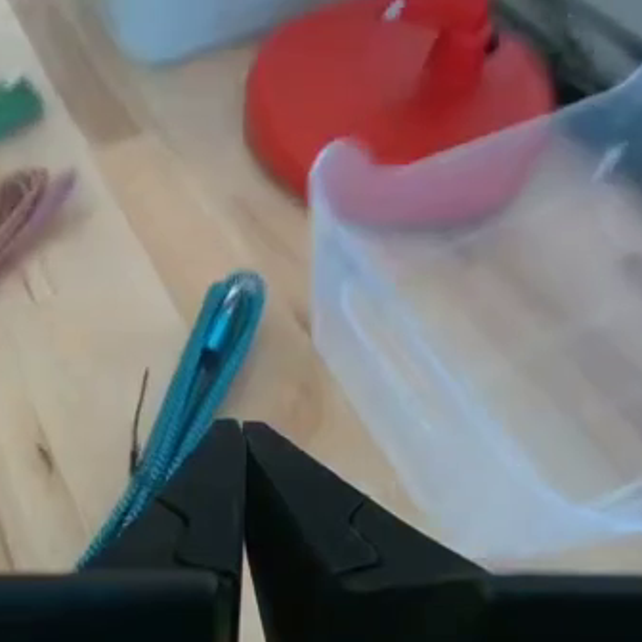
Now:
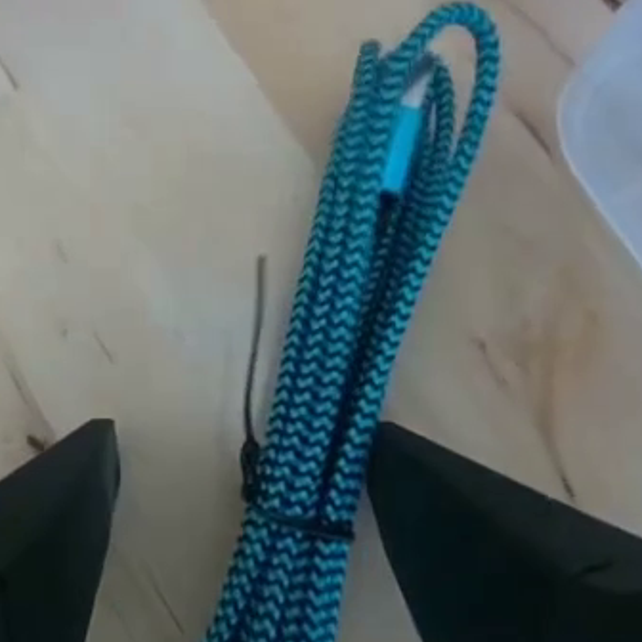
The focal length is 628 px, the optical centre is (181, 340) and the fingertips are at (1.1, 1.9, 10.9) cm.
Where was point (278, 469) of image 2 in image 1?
[143, 460]
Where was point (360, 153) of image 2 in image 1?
[200, 331]
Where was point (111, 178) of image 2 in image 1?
[91, 335]
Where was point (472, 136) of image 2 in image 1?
[253, 325]
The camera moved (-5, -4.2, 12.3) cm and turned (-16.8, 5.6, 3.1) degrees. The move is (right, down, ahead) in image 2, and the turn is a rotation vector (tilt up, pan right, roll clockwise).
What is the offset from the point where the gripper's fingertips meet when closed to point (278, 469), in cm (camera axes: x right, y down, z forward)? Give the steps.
Match in image 1: (143, 460)
Lens distortion: small
Without the rotation = (143, 460) rotated by (16.8, -5.6, -3.1) degrees = (83, 278)
Disparity in x = 83 − 278 = -195 px
Pixels from centre = 83 − 181 = -98 px
Depth = (focal length × move right − pixels from centre × move ahead) / disparity = (628 × (-5) − (-98) × 12.3) / (-195) = (-3140 − (-1205.4)) / (-195) = -1934.6 / (-195) = 9.9 cm
Right of the camera = (x − centre x) × depth / focal length = (278 − 181) × 9.9 / 628 = 1.5 cm
Down from the camera = (y − centre y) × depth / focal length = (469 − 340) × 9.9 / 628 = 2.0 cm
From the fingertips = (right, down, depth) − fingertips = (1.5, 2.0, 9.9) − (1.1, 1.9, 10.9) = (0.4, 0.1, -1.0) cm
If I closed now, would that point be between the fingertips? yes
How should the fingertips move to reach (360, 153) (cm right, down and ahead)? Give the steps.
Match in image 1: (200, 331)
Lens distortion: small
Without the rotation = (200, 331) rotated by (16.8, -5.6, -3.1) degrees = (132, 141)
Disparity in x = 132 − 360 = -228 px
Pixels from centre = 132 − 181 = -49 px
Depth = (focal length × move right − pixels from centre × move ahead) / disparity = (628 × (-5) − (-49) × 12.3) / (-228) = (-3140 − (-602.7)) / (-228) = -2537.3 / (-228) = 11.1 cm
Right of the camera = (x − centre x) × depth / focal length = (360 − 181) × 11.1 / 628 = 3.2 cm
Down from the camera = (y − centre y) × depth / focal length = (153 − 340) × 11.1 / 628 = -3.3 cm
From the fingertips = (right, down, depth) − fingertips = (3.2, -3.3, 11.1) − (1.1, 1.9, 10.9) = (2.1, -5.2, 0.2) cm
If I closed now, would that point be between the fingertips? no
